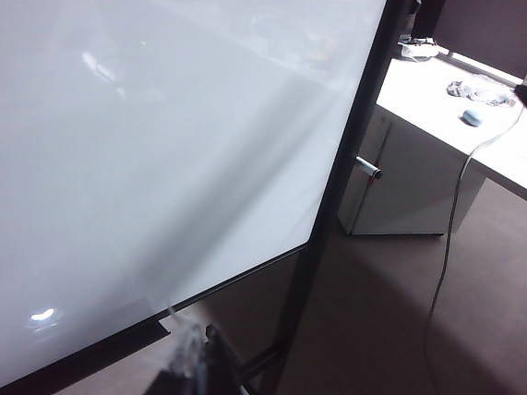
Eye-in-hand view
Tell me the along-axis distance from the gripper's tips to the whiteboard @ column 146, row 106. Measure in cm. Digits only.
32.8
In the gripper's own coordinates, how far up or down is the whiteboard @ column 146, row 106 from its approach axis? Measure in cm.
6.2 down
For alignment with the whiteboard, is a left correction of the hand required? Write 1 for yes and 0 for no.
1
